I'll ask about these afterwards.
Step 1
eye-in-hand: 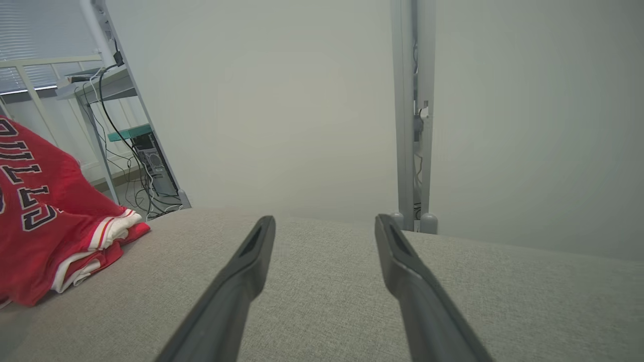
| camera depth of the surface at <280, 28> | 56 centimetres |
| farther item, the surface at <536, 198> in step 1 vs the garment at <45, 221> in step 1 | the surface at <536, 198> in step 1 |
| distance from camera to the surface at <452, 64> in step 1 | 44 centimetres |
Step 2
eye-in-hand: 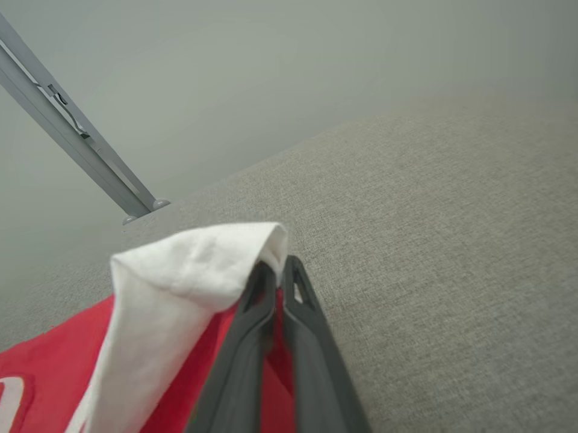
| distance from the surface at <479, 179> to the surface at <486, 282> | 8 centimetres |
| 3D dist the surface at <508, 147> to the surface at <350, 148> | 12 centimetres |
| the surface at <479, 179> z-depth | 19 centimetres |
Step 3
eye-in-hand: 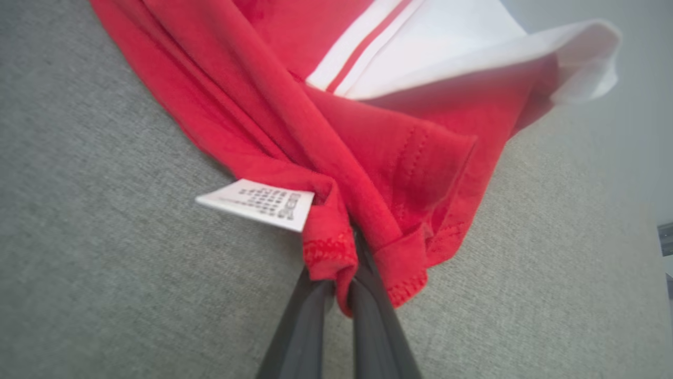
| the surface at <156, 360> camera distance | 9 centimetres |
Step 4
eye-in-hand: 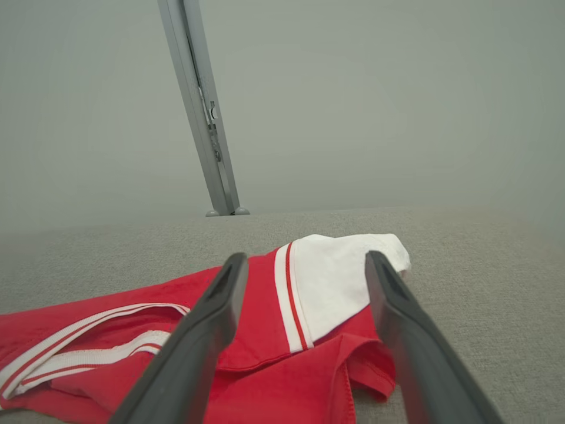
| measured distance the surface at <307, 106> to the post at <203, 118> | 23 centimetres |
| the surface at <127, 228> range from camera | 47 centimetres |
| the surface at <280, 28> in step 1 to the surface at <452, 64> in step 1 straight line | 38 centimetres |
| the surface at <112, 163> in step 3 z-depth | 10 centimetres |
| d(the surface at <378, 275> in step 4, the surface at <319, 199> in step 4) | 66 centimetres |
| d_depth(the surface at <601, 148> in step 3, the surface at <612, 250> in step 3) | 5 centimetres |
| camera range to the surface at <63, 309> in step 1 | 30 centimetres |
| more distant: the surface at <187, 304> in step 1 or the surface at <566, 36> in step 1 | the surface at <566, 36> in step 1 |
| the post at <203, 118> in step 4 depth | 68 centimetres |
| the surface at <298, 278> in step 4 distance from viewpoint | 24 centimetres |
